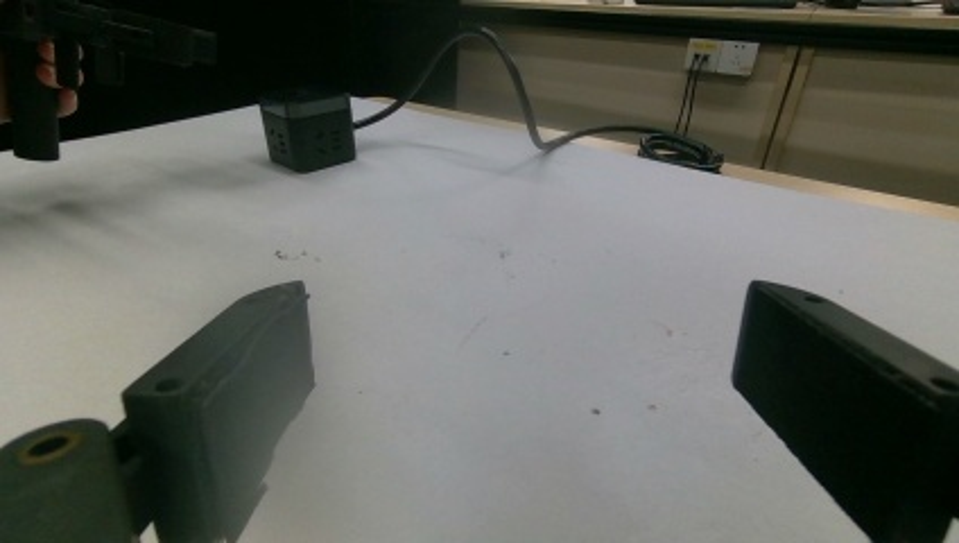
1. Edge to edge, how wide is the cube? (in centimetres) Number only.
7.1
